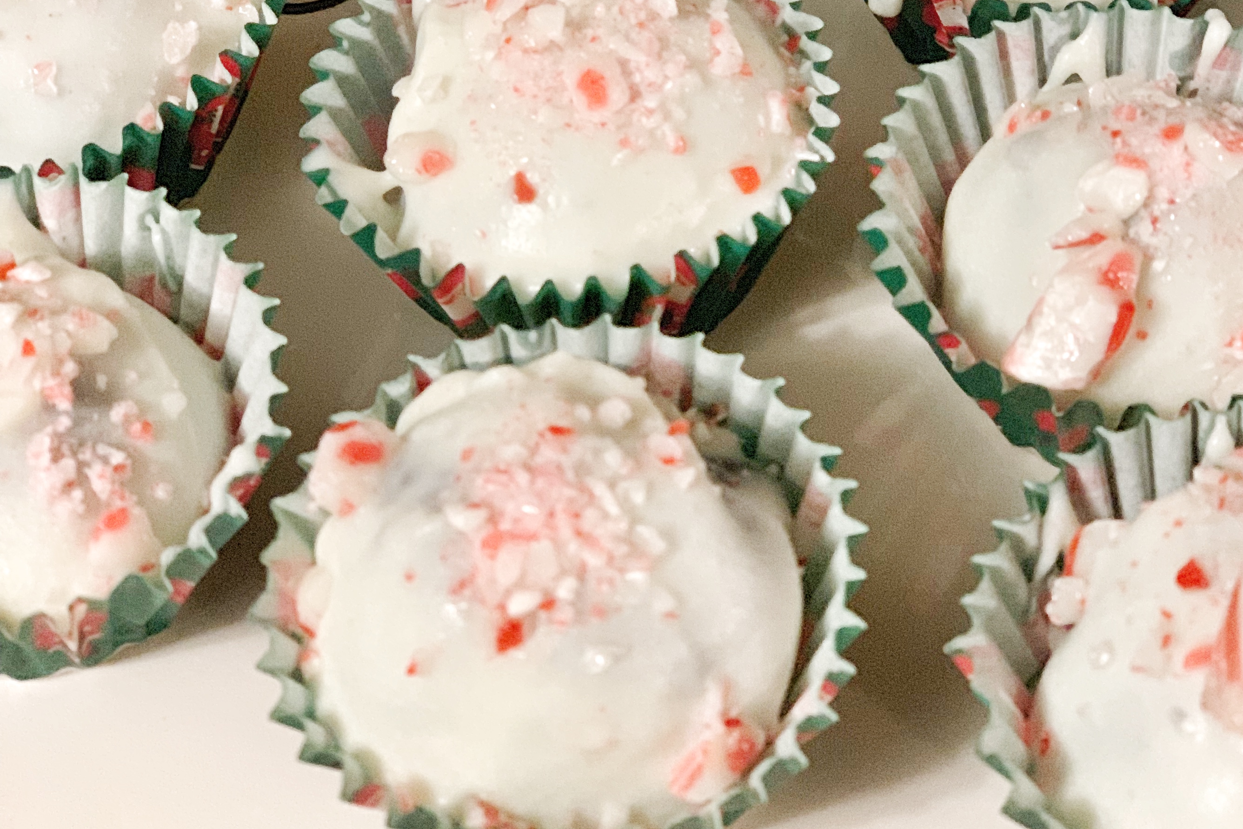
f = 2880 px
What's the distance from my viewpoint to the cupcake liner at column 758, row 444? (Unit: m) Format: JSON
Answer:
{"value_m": 0.234}
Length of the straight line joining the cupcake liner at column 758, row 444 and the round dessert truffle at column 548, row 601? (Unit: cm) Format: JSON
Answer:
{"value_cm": 2.9}
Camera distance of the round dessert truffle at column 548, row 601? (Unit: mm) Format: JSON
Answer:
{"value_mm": 211}
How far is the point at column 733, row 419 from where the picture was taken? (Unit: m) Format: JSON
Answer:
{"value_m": 0.234}
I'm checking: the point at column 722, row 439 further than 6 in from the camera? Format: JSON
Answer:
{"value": true}
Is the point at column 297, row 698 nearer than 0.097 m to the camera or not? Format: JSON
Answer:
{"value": false}
